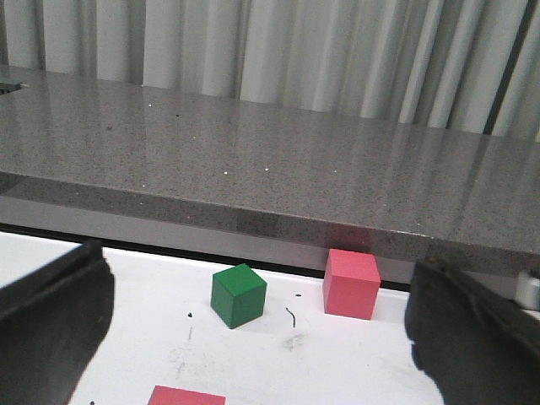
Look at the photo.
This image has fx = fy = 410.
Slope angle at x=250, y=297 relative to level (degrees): 88
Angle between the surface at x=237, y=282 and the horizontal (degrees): 0
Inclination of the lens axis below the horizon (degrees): 27
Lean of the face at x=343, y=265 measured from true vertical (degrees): 89
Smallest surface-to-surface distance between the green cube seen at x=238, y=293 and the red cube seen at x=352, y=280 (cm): 8.0
